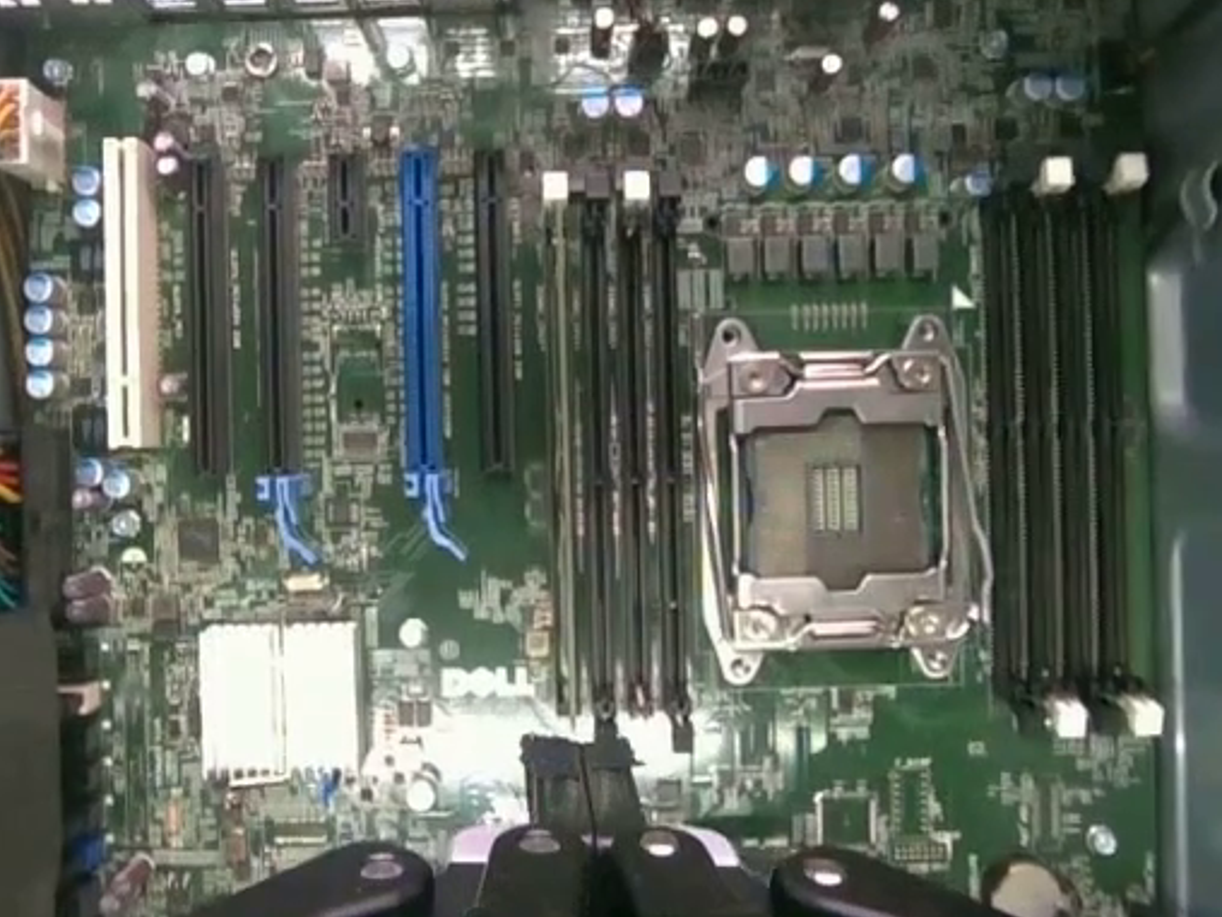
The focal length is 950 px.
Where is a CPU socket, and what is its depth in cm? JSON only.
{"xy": [840, 533], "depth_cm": 26.7}
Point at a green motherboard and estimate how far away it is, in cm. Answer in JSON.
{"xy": [477, 323], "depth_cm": 27.0}
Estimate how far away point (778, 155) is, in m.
0.27
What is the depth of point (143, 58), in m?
0.28
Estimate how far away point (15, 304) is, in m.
0.27
